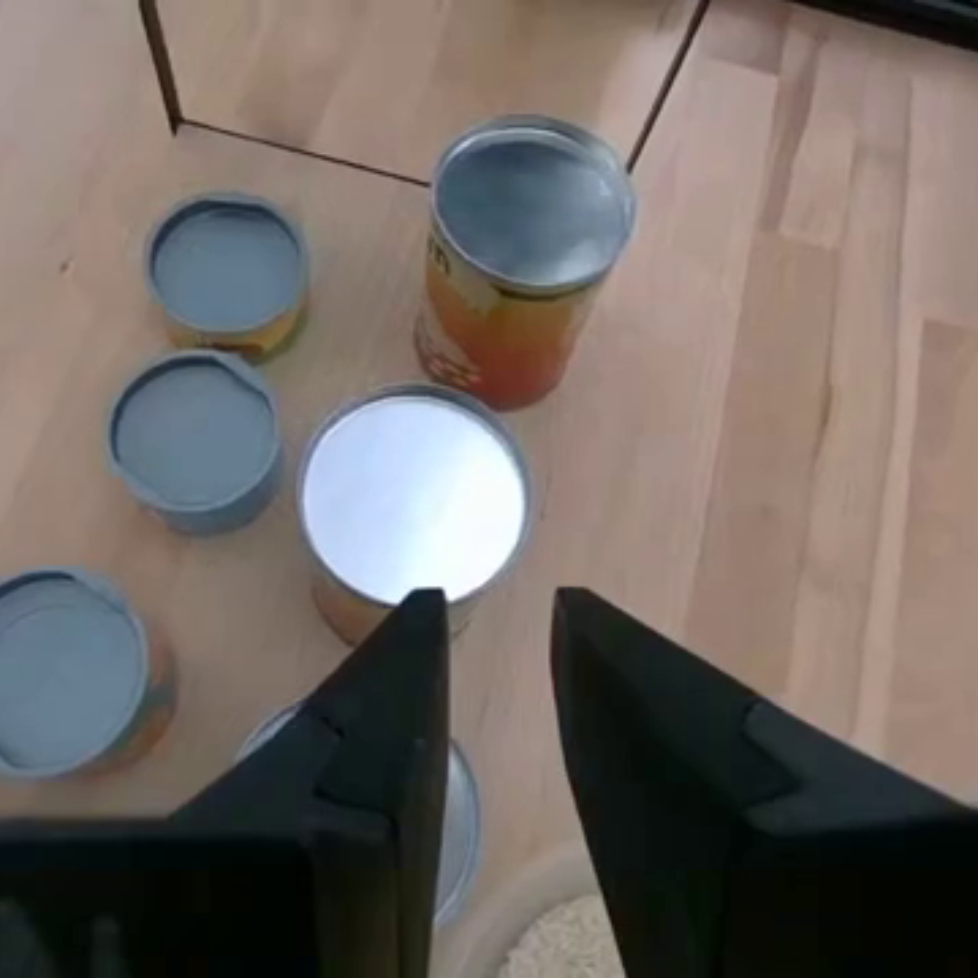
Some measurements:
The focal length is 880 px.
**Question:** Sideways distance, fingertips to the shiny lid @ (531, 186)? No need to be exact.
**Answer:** Should be 2 cm right.

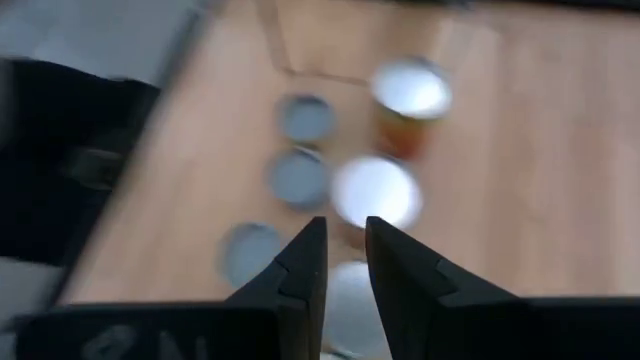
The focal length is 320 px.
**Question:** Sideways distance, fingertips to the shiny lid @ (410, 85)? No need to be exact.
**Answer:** Should be 7 cm right.

